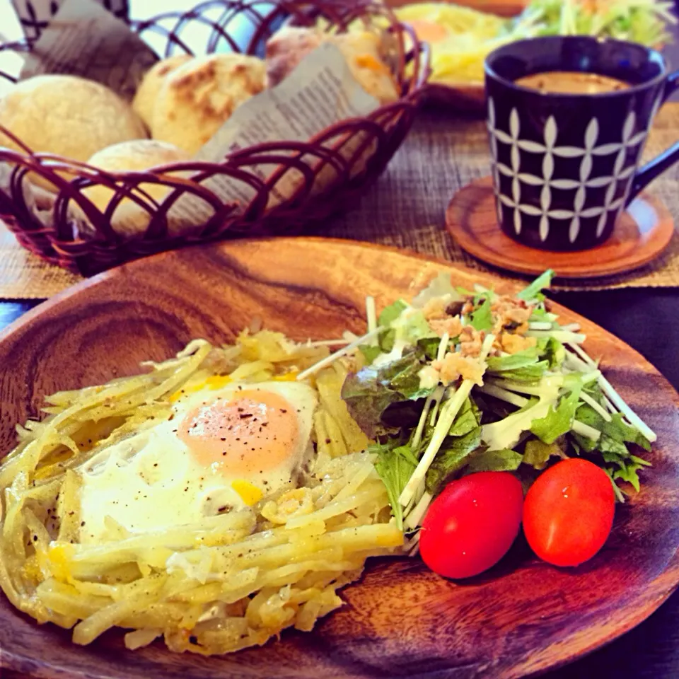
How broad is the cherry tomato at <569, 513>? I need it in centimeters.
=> around 3.0 cm
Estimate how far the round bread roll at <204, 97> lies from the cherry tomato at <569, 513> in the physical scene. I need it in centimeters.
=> around 27.8 cm
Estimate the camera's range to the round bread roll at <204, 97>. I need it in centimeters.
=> around 53.0 cm
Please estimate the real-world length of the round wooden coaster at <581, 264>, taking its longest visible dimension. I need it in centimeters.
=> around 10.3 cm
